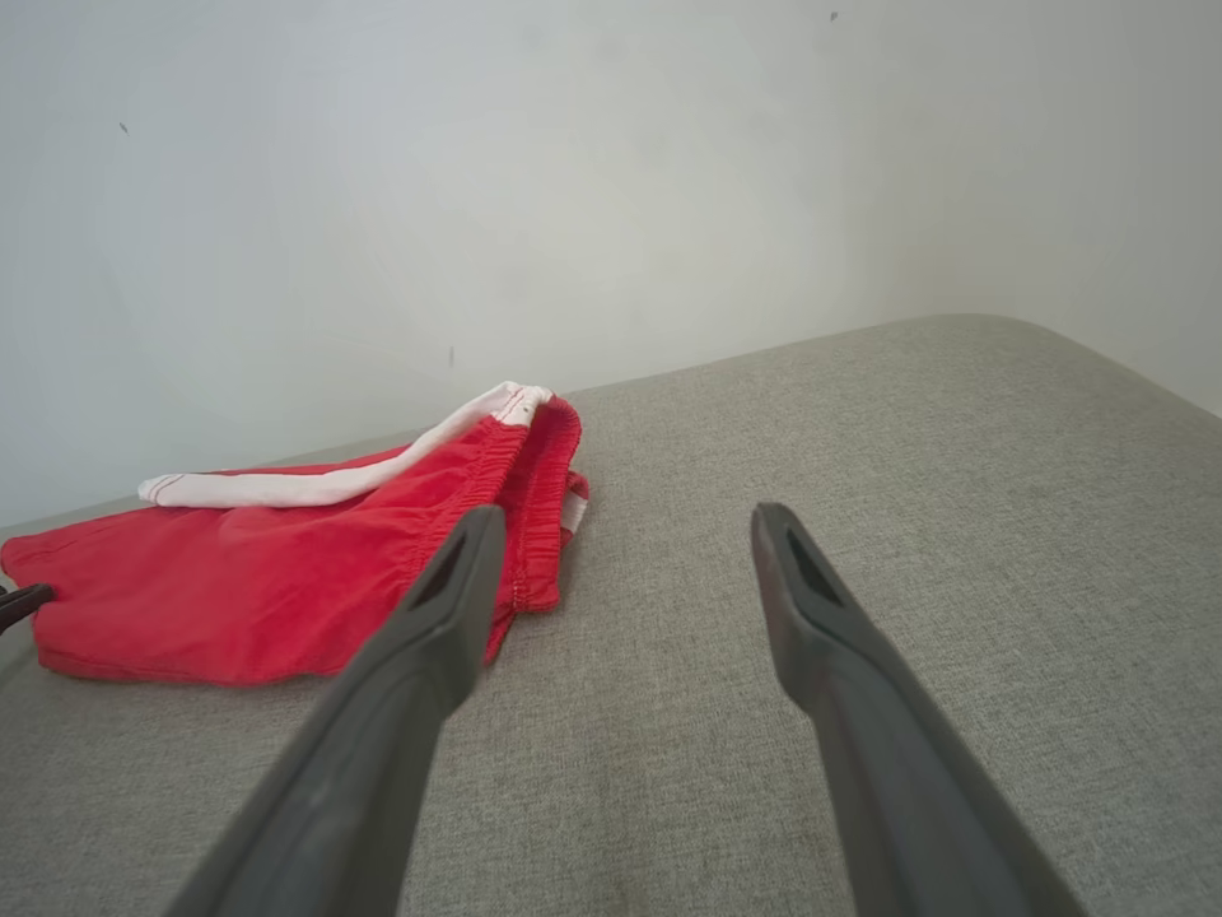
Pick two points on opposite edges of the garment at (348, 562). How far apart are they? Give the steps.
True size: about 24.1 cm
Edges: (39, 645), (585, 499)
Apparent size = sqrt((585 - 39)^2 + (645 - 499)^2) = 565 px
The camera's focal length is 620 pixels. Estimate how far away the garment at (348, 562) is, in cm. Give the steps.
Distance = focal length * true size / apparent size = 620 * 24.1 / 565 = 26.4 cm
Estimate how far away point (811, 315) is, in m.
0.555
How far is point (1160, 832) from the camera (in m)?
0.146
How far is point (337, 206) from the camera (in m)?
0.487
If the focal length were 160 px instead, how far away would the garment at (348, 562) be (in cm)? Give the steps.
Distance = focal length * true size / apparent size = 160 * 24.1 / 565 = 6.8 cm
